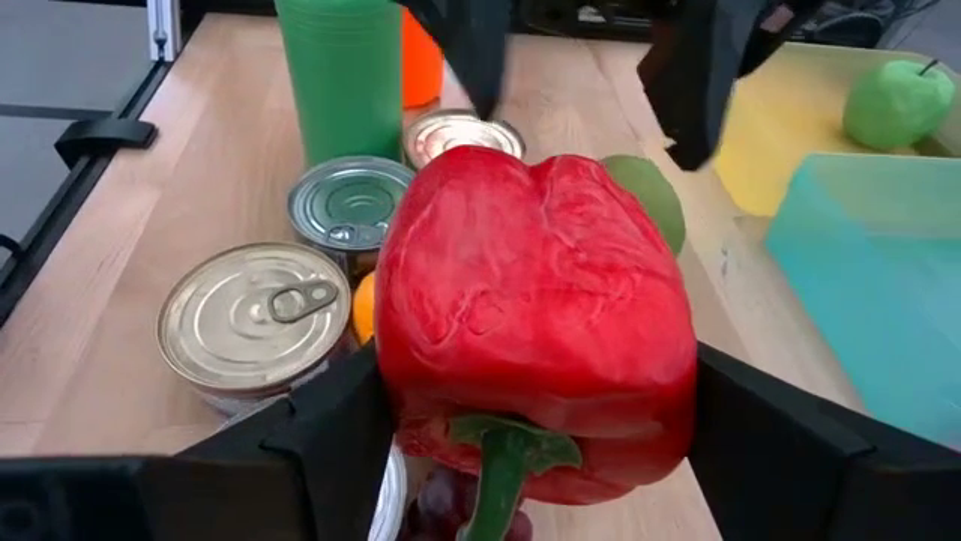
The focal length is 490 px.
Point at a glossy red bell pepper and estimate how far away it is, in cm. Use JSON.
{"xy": [533, 323], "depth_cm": 8.2}
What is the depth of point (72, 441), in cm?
22.2
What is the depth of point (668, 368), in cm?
8.3
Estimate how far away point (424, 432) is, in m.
0.094
